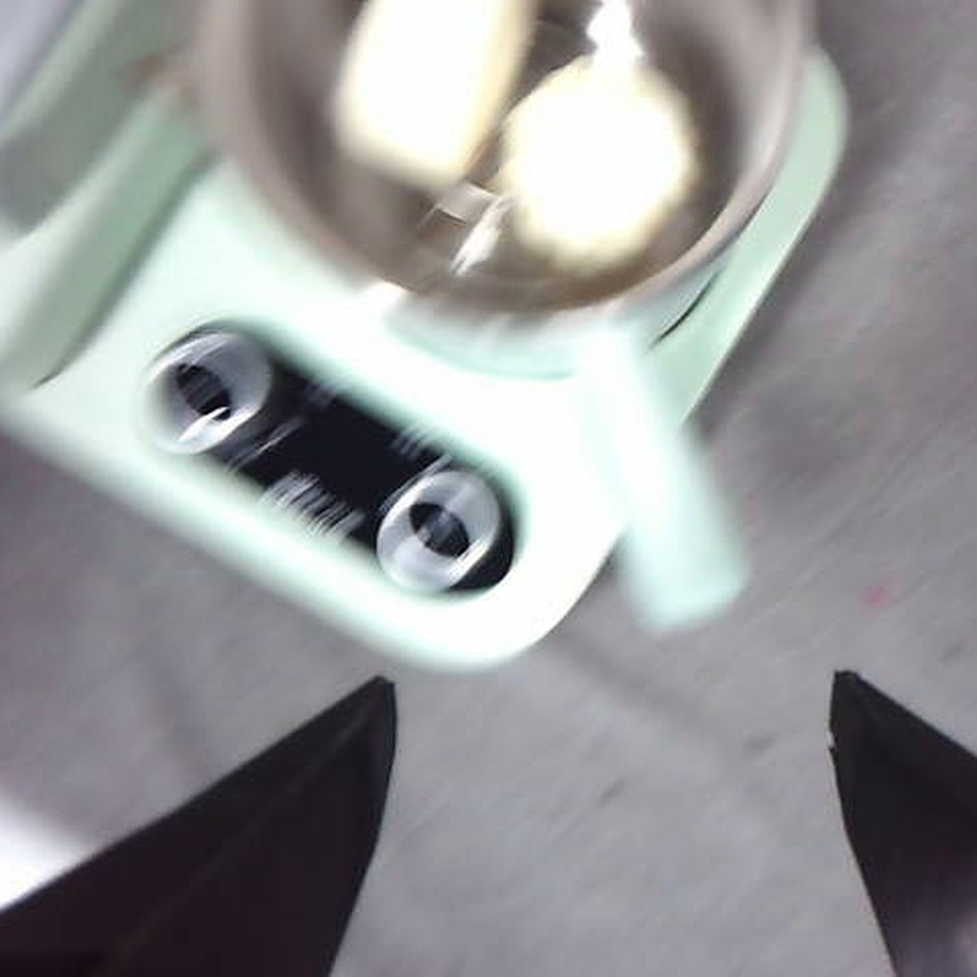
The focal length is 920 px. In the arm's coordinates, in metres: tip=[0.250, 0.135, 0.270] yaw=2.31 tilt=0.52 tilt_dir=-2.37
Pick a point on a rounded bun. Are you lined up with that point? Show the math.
Rounded bun: at (599, 163)
Where the gripper would land: (620, 648)
Error right in the picture ≈ -0.008 m
Error up in the picture ≈ 0.136 m
Picture right, in the arm's axes = (cos(yaw), sin(yaw)) = (cos(2.31), sin(2.31)) = (-0.674, 0.739)
Picture up, in the arm's axes = (-sin(yaw), cos(yaw)) = (-0.739, -0.674)
Move = error right * picture right + error up * picture up = -0.008 * (-0.674, 0.739) + 0.136 * (-0.739, -0.674) = (-0.095, -0.098) m
Goal = tip + move = (0.250, 0.135) + (-0.095, -0.098) = (0.155, 0.037) m
Length of the move = sqrt((-0.095)^2 + (-0.098)^2) = 0.136 m
Lined up (within 0.02 m)? 0.136 >= 0.02, so no
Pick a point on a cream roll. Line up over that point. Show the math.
Cream roll: at (424, 80)
Where the gripper would land: (620, 648)
Error right in the picture ≈ -0.055 m
Error up in the picture ≈ 0.156 m
Picture right, in the arm's axes = (cos(yaw), sin(yaw)) = (cos(2.31), sin(2.31)) = (-0.674, 0.739)
Picture up, in the arm's axes = (-sin(yaw), cos(yaw)) = (-0.739, -0.674)
Move = error right * picture right + error up * picture up = -0.055 * (-0.674, 0.739) + 0.156 * (-0.739, -0.674) = (-0.078, -0.146) m
Goal = tip + move = (0.250, 0.135) + (-0.078, -0.146) = (0.172, -0.011) m
Length of the move = sqrt((-0.078)^2 + (-0.146)^2) = 0.166 m
Lined up to begin with (within 0.02 m)? 0.166 >= 0.02, so no
